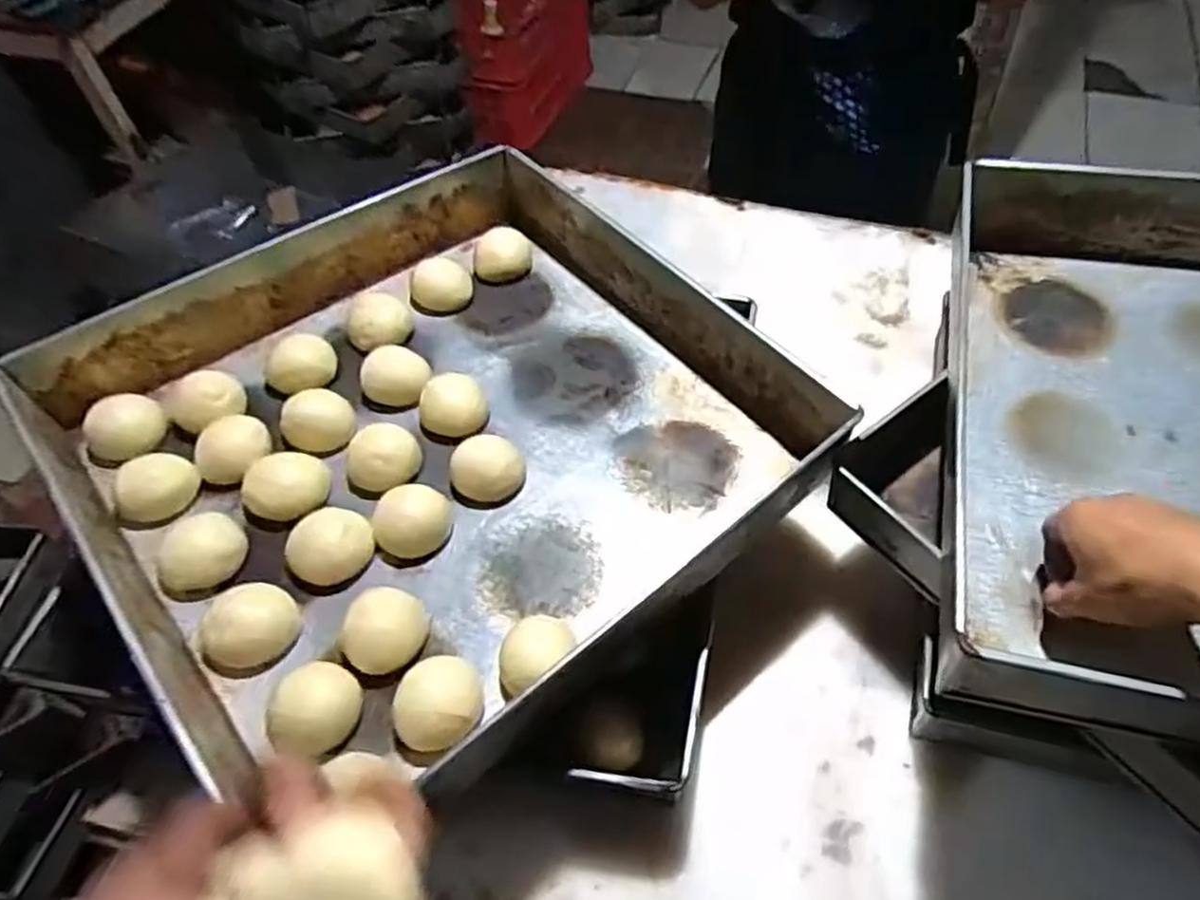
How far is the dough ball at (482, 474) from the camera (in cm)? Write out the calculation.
Opposite edges: (449, 469), (526, 469)
Physical span ≈ 5.4 cm
Span in the image = 526 - 449 = 77 px
Focal length ≈ 760 px
Depth = focal length × physical span / span in the image = 760 × 5.4 / 77 = 53.3 cm
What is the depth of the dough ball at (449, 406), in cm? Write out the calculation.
Opposite edges: (418, 406), (489, 406)
Physical span ≈ 5.3 cm
Span in the image = 489 - 418 = 71 px
Depth = focal length × physical span / span in the image = 760 × 5.3 / 71 = 56.7 cm
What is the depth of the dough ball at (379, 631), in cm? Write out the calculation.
Opposite edges: (340, 631), (429, 631)
Physical span ≈ 5.4 cm
Span in the image = 429 - 340 = 89 px
Depth = focal length × physical span / span in the image = 760 × 5.4 / 89 = 46.1 cm
